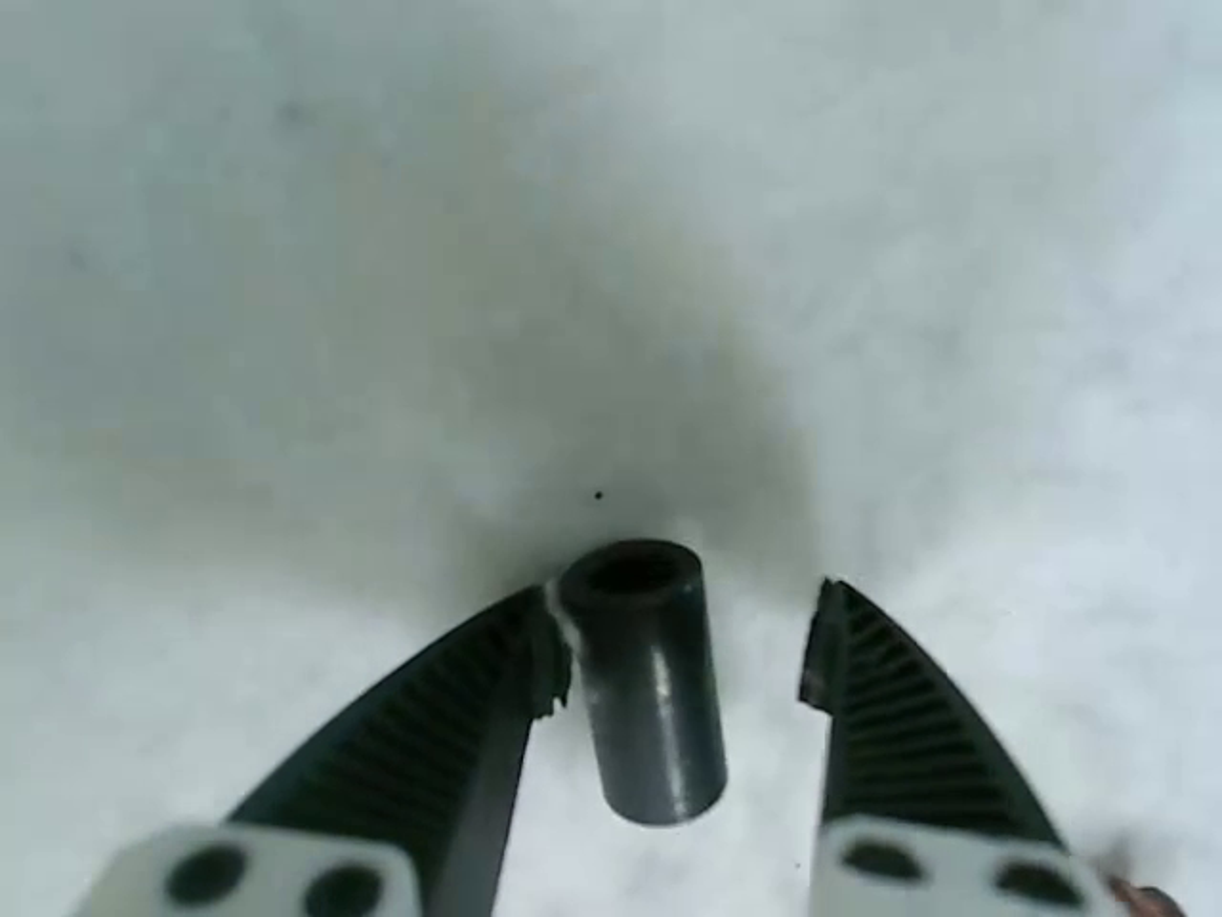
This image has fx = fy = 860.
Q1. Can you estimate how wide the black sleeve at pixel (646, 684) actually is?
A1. 0.8 in.

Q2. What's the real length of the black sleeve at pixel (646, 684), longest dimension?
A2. 1.8 in.

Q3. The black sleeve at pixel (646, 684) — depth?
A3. 5.0 in.

